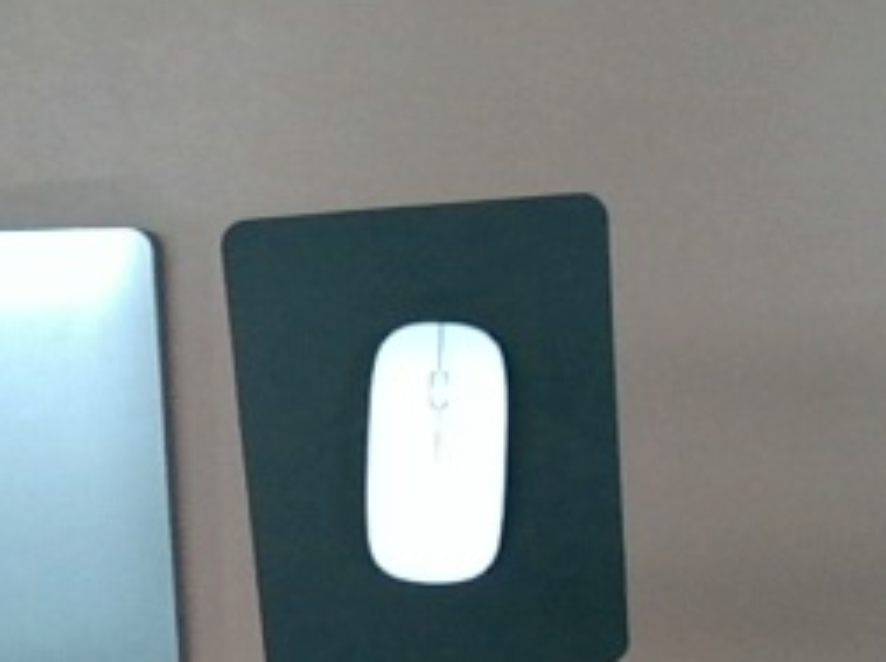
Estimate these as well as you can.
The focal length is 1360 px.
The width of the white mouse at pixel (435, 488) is six centimetres.
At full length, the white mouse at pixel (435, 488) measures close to eleven centimetres.
